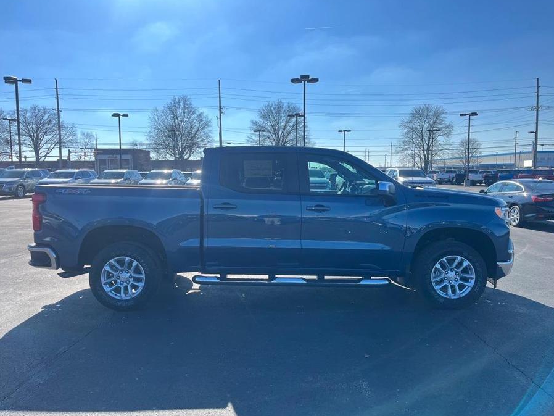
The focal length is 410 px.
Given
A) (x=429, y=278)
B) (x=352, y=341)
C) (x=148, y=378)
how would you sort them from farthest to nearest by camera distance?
(x=429, y=278) → (x=352, y=341) → (x=148, y=378)

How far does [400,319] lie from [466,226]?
56.7 inches

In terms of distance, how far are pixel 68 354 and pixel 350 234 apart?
334 cm

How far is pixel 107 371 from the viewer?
12.3 ft

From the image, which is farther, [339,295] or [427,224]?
[339,295]

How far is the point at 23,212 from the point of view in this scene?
54.8 feet

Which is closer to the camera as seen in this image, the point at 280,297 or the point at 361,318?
the point at 361,318

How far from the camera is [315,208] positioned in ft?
16.4

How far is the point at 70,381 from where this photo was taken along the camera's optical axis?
3.58 m

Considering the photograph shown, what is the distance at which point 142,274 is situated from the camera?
17.3 ft

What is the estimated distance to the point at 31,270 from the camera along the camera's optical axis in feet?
23.9

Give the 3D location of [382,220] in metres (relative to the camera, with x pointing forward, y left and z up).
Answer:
(5.07, -1.30, -0.15)

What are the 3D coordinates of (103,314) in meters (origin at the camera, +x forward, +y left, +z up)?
(5.23, 2.23, -1.37)

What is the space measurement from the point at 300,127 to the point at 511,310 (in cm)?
5166

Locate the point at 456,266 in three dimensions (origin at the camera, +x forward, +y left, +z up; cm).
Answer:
(527, -231, -76)

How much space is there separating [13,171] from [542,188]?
2827 centimetres

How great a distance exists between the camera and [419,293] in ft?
17.7

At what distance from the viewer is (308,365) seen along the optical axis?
12.7 feet

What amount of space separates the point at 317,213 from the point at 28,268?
5675 millimetres

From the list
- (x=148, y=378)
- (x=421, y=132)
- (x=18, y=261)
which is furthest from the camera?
(x=421, y=132)

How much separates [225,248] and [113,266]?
1.49 m

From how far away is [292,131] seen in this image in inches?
2200

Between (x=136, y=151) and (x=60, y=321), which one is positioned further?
(x=136, y=151)
